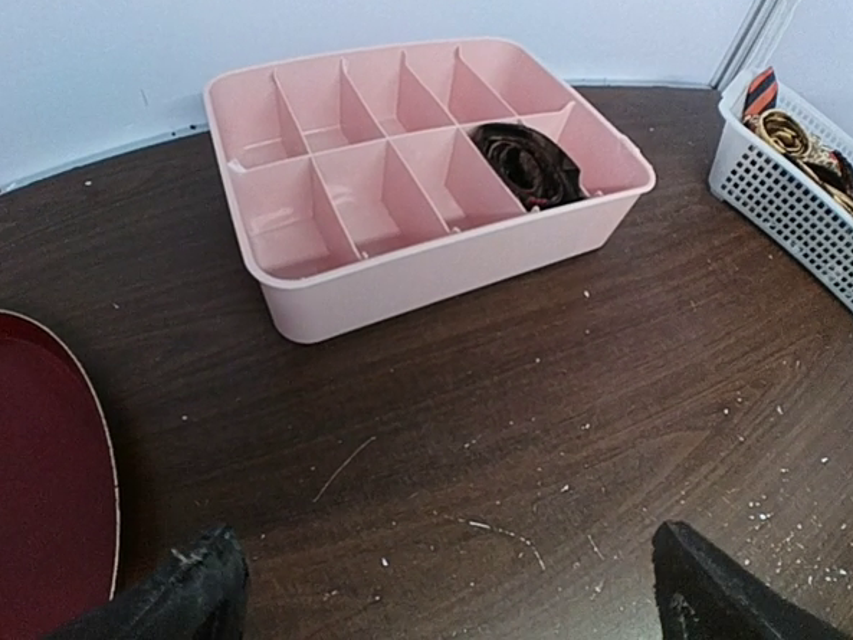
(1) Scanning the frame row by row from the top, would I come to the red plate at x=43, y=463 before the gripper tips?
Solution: yes
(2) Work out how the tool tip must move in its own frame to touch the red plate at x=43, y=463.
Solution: 263 mm left, 101 mm down and 98 mm forward
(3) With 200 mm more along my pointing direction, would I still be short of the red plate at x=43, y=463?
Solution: no
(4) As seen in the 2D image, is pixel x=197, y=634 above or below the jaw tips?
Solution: below
